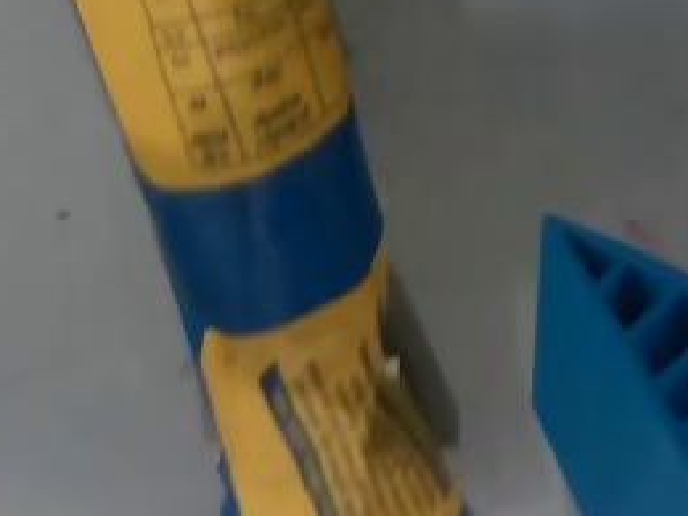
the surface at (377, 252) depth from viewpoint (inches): 8.7
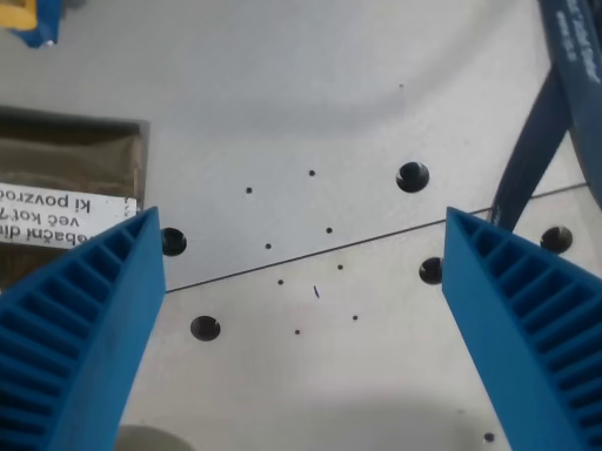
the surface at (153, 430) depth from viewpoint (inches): 18.2
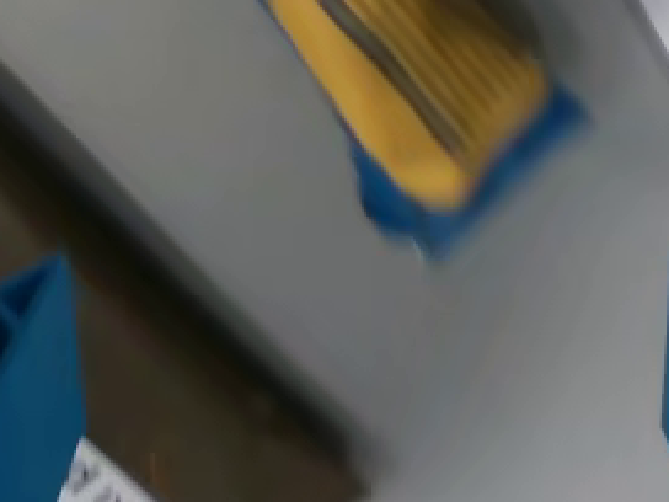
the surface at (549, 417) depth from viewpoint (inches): 11.8
